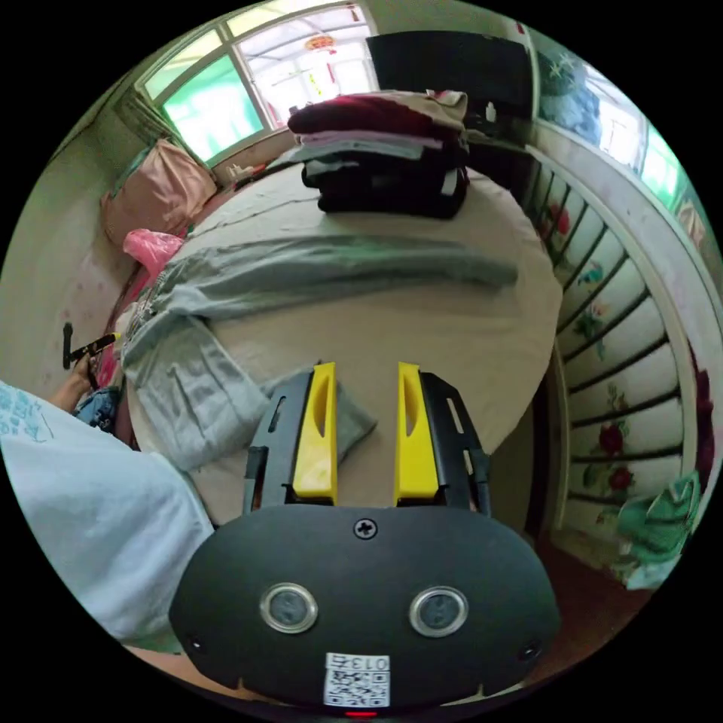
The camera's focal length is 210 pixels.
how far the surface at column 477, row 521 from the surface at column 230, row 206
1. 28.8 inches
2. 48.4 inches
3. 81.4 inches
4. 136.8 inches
2. 48.4 inches
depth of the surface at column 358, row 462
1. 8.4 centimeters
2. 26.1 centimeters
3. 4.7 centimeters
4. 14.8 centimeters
2. 26.1 centimeters
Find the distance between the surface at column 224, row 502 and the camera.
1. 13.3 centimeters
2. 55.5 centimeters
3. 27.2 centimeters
3. 27.2 centimeters
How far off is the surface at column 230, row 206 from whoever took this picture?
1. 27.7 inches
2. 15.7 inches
1. 27.7 inches
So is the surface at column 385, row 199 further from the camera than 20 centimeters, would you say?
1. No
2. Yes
2. Yes
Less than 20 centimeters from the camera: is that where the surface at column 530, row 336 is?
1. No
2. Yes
1. No
